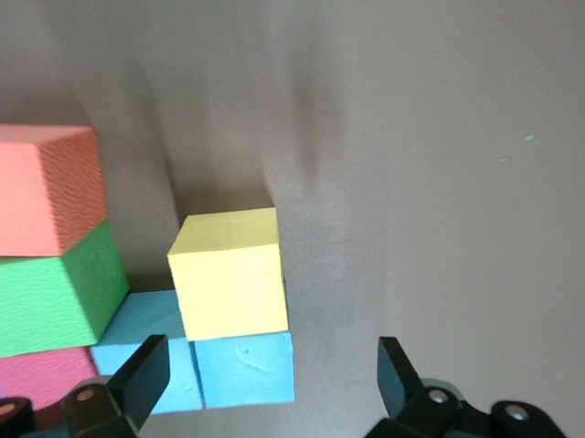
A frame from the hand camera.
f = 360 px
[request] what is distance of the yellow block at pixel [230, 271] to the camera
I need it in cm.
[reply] Approx. 18.5 centimeters
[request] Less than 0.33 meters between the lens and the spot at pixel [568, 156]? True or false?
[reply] True
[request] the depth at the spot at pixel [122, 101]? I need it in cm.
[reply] Approx. 21.3 centimeters
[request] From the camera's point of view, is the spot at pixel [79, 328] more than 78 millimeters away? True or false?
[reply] True
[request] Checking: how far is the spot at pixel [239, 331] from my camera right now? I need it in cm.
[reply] Approx. 19.9 centimeters
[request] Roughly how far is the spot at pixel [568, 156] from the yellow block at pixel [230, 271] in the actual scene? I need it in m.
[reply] Approx. 0.246 meters
